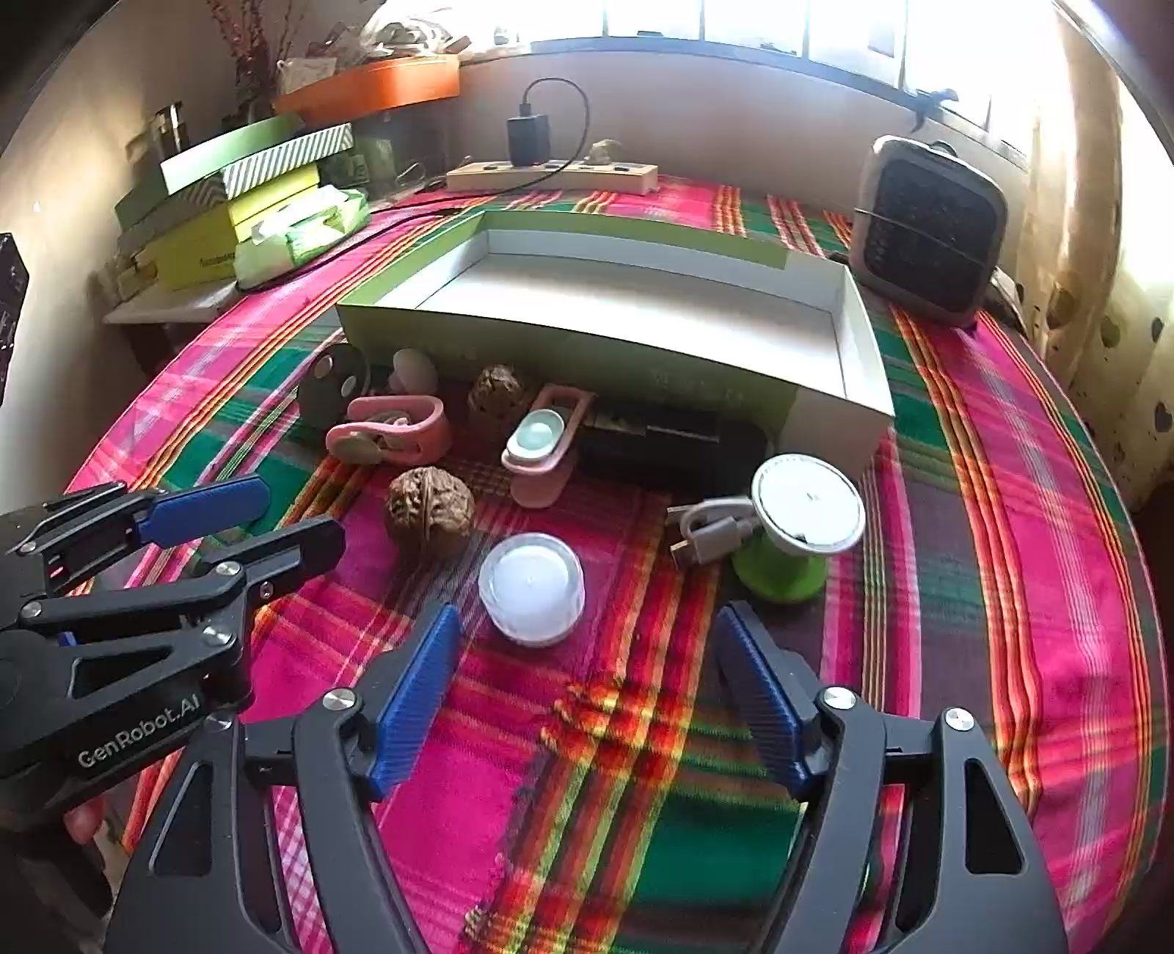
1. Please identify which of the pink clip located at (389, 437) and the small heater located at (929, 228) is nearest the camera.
The pink clip sits closer.
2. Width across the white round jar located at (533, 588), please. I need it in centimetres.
About 2.7 centimetres, judging by the image.
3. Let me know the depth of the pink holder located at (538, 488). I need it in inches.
It's about 5.8 inches away.
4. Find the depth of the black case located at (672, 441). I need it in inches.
The black case located at (672, 441) sits about 5.5 inches away.
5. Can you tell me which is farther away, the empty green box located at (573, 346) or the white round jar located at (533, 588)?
The more distant is the empty green box.
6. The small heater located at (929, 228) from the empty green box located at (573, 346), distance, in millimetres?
Around 283 millimetres.
